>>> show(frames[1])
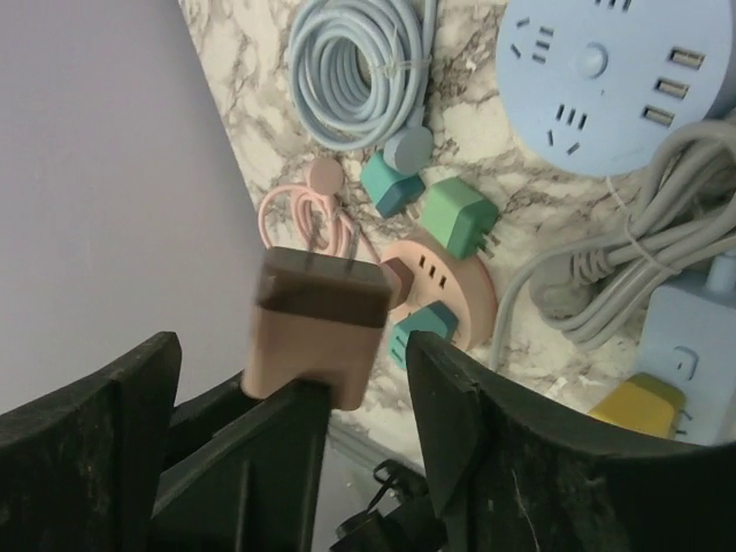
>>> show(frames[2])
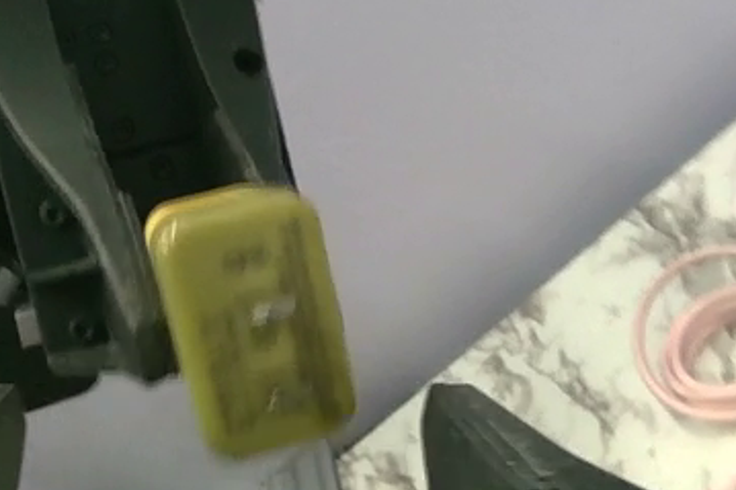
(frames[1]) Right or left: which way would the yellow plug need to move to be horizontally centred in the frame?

left

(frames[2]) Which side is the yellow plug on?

left

